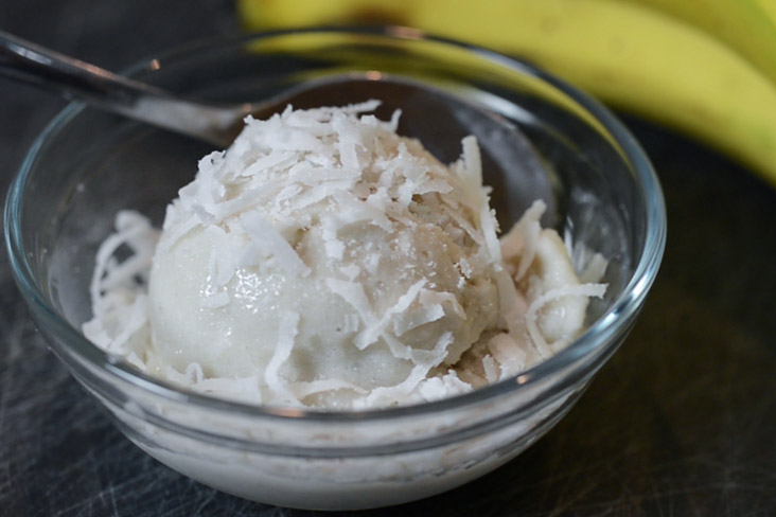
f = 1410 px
closer to camera: the point at (291, 344) or the point at (130, 145)?
1) the point at (130, 145)
2) the point at (291, 344)
2
What's the depth of the point at (120, 326) in this frame?
1) 15.1 cm
2) 6.1 cm
3) 9.6 cm
4) 23.9 cm
4
How far are the point at (291, 344) and the scoop of ice cream located at (333, 271) from each other?
1.3 cm.
Tell me if the scoop of ice cream located at (333, 271) is beyond 30 cm from the camera.
1) Yes
2) No
2
